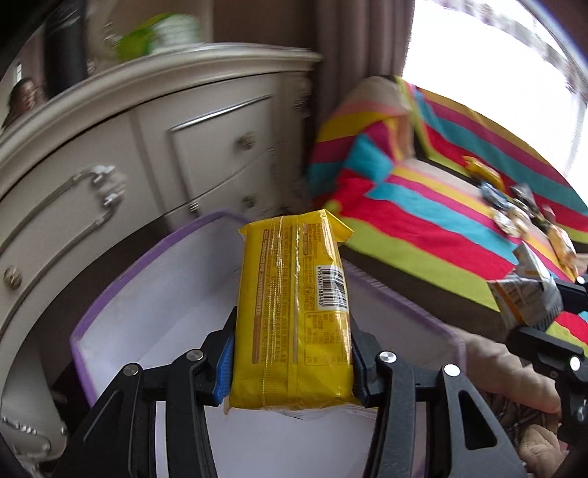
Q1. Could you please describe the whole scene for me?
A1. A black gripper is holding a shiny yellow packet over an open white container with a purple rim, in what looks like a bedroom. Behind it are a cream piece of furniture with drawers and a bed with a brightly striped cover, where several small items and wrappers are lying. Part of another black gripper holding a crinkly packet can be seen at the right edge.

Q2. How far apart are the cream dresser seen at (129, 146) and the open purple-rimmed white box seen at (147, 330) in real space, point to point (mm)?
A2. roughly 221 mm

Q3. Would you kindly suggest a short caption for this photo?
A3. A robotic gripper holds a yellow packet above an open white tub beside a colorful bed.

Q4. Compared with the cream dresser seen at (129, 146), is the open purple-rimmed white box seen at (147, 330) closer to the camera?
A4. nope

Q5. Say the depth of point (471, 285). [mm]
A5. roughly 205 mm

